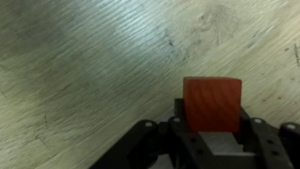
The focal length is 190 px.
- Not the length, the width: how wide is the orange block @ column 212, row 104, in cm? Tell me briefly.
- The orange block @ column 212, row 104 is roughly 4 cm across.
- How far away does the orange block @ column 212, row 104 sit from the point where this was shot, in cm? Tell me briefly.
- The camera is separated from the orange block @ column 212, row 104 by 14 cm.
